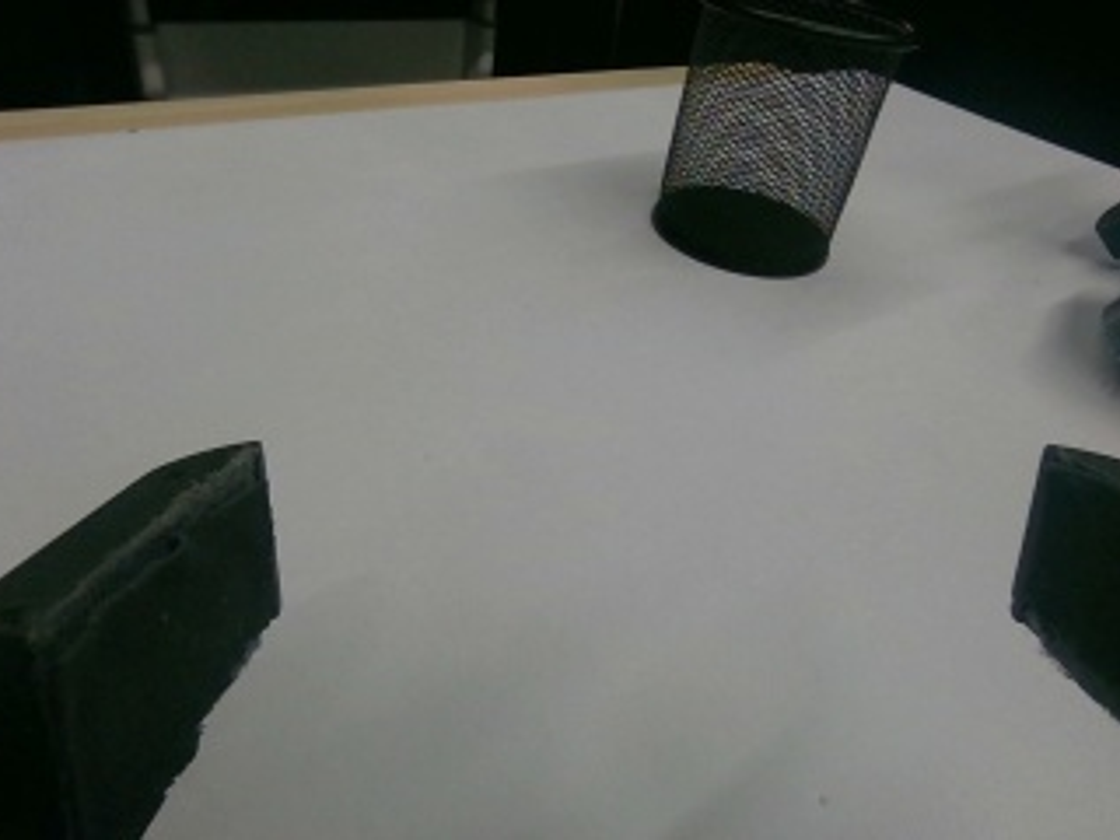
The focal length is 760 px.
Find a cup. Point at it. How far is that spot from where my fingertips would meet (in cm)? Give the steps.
Where the fingertips would meet: pixel (642, 470), depth ≈ 11.4 cm
Cup: pixel (796, 61), depth ≈ 27.5 cm
Ahead = object depth - fingertip depth = 27.5 - 11.4 = 16.1 cm
Right of the fingertips ≈ 7.0 cm
Down from the fingertips ≈ -13.8 cm
Distance = √(ahead² + right² + down²) = √(16.1² + 7.0² + (-13.8)²) = 22.3 cm
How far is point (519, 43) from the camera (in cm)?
184.8
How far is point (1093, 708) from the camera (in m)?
0.179
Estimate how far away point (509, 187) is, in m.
0.358
